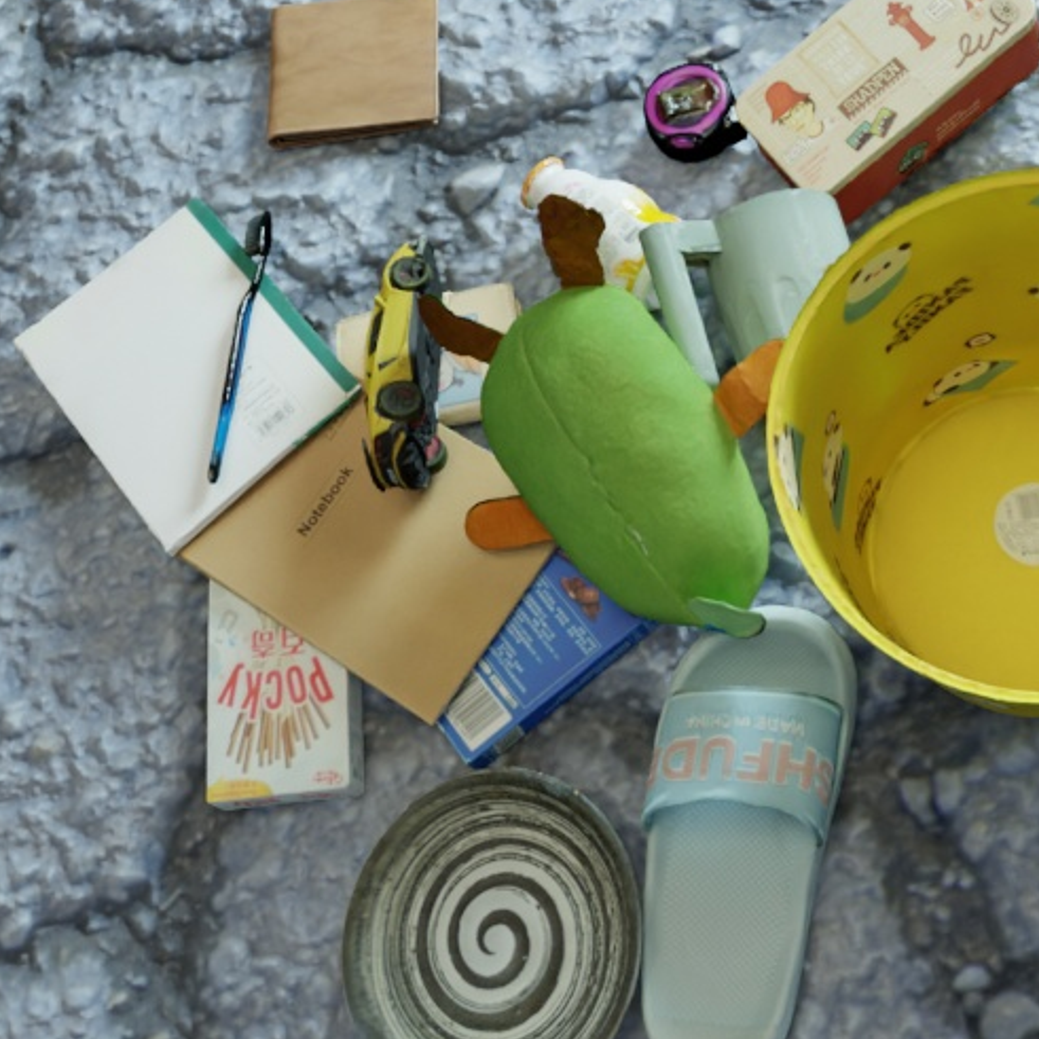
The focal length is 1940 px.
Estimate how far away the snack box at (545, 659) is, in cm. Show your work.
Endpoints: (599, 591), (469, 766)
True size ≈ 12.2 cm
Size in the image = √((599 - 469)² + (766 - 591)²) = 218 px
Depth = focal length · true size / size in the image = 1940 · 12.2 / 218 = 108.6 cm
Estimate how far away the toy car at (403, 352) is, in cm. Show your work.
Endpoints: (405, 243), (410, 492)
True size ≈ 14.1 cm
Size in the image = √((410 - 405)² + (492 - 243)²) = 249 px
Depth = focal length · true size / size in the image = 1940 · 14.1 / 249 = 109.9 cm
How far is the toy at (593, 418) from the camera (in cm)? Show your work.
Endpoints: (542, 200), (746, 639)
True size ≈ 25.4 cm
Size in the image = √((746 - 542)² + (639 - 200)²) = 484 px
Depth = focal length · true size / size in the image = 1940 · 25.4 / 484 = 101.8 cm
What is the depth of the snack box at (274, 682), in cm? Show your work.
Endpoints: (224, 587), (225, 810)
True size ≈ 12.8 cm
Size in the image = √((225 - 224)² + (810 - 587)²) = 223 px
Depth = focal length · true size / size in the image = 1940 · 12.8 / 223 = 111.4 cm
